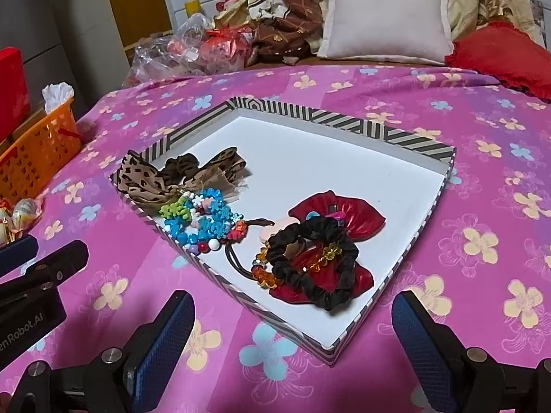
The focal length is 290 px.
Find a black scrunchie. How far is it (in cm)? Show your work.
Pixel: (324, 230)
Edges: (285, 283), (351, 242)
Apparent size = √((351 - 285)² + (283 - 242)²) = 78 px
True size ≈ 5.2 cm
Depth = focal length × true size / apparent size = 290 × 5.2 / 78 = 19.3 cm
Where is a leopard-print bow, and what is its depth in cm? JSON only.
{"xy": [148, 185], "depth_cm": 26.8}
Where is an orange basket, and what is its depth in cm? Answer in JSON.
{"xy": [53, 147], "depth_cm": 44.3}
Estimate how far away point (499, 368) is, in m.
0.061
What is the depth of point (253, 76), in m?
0.623
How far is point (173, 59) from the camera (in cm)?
82.5
